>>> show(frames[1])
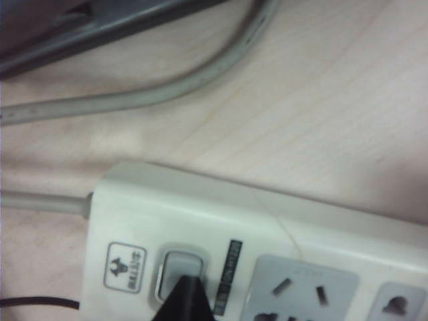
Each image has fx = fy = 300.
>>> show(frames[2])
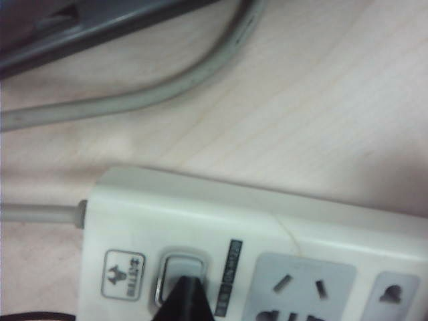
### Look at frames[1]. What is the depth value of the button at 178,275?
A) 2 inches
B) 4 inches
B) 4 inches

